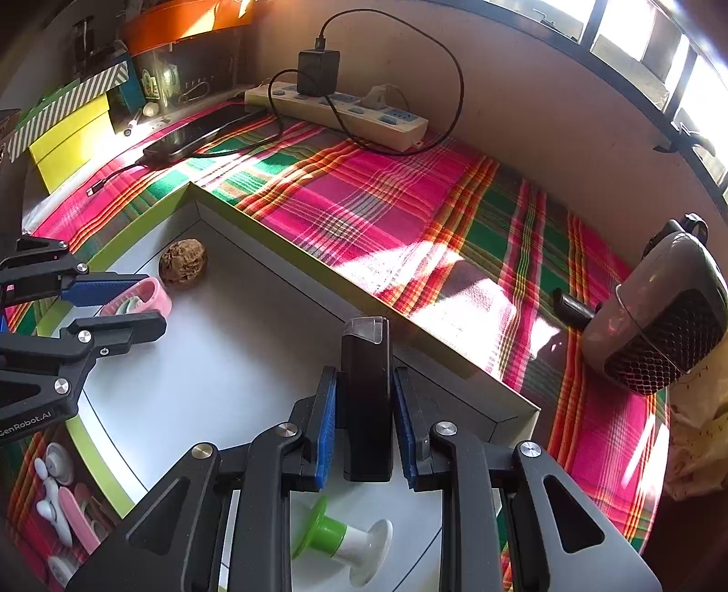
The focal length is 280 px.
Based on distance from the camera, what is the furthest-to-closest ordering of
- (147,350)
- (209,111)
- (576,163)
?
(209,111), (576,163), (147,350)

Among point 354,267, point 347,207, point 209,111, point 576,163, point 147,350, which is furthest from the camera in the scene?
point 209,111

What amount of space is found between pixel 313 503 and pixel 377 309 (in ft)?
0.308

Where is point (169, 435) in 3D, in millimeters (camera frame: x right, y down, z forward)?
(-96, 64, 103)

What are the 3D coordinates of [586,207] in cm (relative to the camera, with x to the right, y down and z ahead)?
(30.9, -13.4, 27.5)

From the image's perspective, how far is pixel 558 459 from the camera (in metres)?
0.123

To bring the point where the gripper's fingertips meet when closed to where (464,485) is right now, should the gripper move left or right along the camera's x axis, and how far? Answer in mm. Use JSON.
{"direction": "right", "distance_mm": 24}

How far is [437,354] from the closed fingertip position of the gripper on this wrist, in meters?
0.037

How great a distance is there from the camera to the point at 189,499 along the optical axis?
46 mm

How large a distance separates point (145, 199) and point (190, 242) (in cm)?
12.7

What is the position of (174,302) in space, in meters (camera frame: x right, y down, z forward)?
(-0.111, -0.002, 0.140)

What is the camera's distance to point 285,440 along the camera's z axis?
0.073 m

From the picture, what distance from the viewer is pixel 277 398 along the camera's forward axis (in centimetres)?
12.4

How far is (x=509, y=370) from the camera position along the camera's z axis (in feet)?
0.500

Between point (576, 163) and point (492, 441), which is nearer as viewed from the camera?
point (492, 441)

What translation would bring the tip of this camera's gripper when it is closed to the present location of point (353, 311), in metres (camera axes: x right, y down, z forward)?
(-0.005, -0.034, 0.005)

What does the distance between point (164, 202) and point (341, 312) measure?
0.442 ft

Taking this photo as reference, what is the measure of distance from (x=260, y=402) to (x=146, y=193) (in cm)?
22.4

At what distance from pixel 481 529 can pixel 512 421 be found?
90mm

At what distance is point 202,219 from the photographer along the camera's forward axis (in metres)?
0.173

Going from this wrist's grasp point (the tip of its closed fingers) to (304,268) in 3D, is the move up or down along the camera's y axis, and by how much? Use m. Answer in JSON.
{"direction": "up", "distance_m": 0.055}

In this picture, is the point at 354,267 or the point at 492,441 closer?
the point at 492,441

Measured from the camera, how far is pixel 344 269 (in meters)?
0.170

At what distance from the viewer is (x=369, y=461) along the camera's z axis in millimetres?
93

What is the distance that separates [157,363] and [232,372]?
0.153 ft

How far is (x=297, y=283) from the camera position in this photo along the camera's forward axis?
149 millimetres

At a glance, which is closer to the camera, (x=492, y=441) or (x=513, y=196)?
(x=492, y=441)
